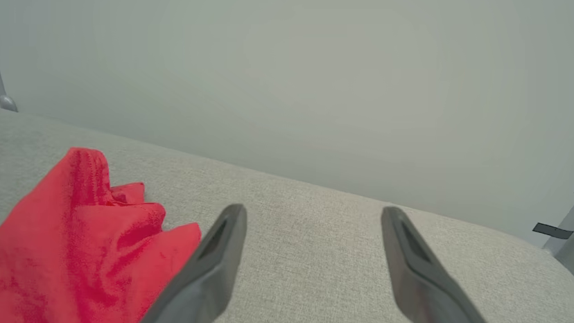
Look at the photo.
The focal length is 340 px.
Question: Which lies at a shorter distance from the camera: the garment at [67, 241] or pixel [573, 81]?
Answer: The garment at [67, 241] is nearer the lens.

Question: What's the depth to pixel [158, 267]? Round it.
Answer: It's about 23 cm away.

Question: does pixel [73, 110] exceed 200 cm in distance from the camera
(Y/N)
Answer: N

